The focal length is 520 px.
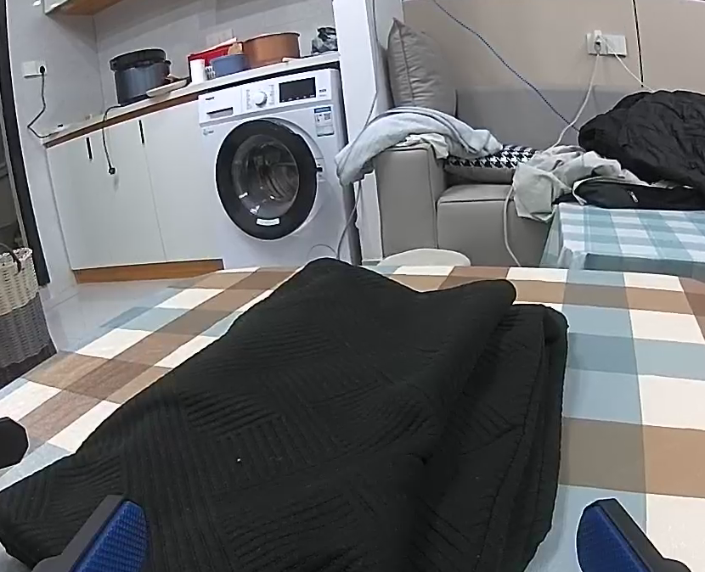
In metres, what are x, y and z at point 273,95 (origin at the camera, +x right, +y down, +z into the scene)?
(-0.327, -0.809, 2.082)

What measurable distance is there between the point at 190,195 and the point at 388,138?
1.18 meters

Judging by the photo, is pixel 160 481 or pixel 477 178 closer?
pixel 160 481

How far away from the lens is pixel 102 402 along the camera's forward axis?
39.5 centimetres

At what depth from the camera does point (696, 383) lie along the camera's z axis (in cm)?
31.2

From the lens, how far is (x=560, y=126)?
7.406ft

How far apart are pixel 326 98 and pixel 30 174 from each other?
6.455ft

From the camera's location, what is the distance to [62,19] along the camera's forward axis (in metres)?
2.73

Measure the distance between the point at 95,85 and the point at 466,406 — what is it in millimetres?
3574

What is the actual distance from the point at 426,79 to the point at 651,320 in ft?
6.00

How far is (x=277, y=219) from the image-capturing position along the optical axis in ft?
7.14

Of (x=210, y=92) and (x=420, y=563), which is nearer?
(x=420, y=563)

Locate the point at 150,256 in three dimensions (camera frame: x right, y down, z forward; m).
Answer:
(-1.096, -0.182, 2.706)

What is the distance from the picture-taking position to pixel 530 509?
219 millimetres

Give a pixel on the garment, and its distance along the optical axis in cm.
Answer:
[338,444], 26.9 cm

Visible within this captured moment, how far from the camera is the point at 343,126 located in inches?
80.89

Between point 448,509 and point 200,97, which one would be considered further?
point 200,97

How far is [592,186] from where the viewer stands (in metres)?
1.44
